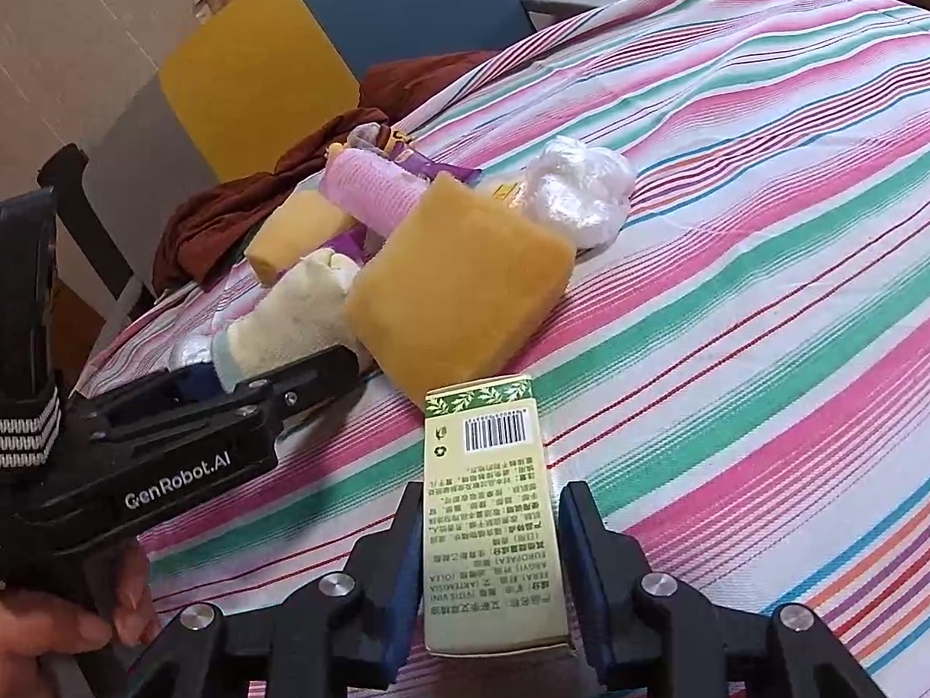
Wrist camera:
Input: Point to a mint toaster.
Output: Not in this picture
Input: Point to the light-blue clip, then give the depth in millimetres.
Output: Not in this picture
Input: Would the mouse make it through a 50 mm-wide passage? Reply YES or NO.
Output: Not in this picture
